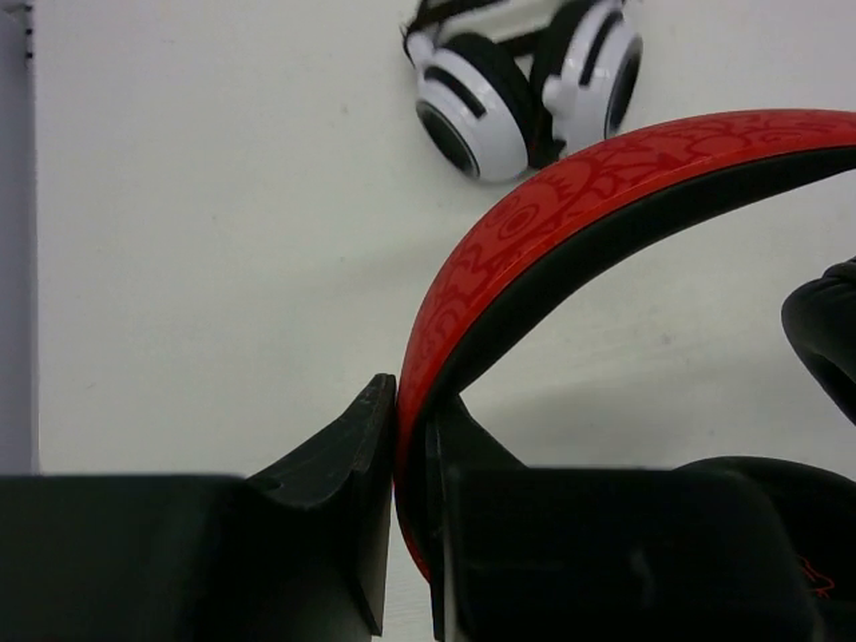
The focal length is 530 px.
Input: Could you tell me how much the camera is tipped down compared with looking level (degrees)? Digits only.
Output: 74
